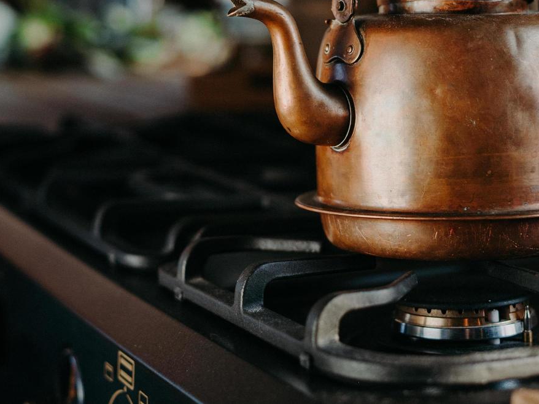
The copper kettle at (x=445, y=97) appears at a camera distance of 0.832 meters.
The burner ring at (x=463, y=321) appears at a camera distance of 0.817 meters.
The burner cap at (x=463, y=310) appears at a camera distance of 0.822 meters.
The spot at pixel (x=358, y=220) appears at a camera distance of 0.861 meters.
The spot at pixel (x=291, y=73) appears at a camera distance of 0.863 meters.
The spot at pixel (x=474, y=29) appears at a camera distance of 0.837 meters.
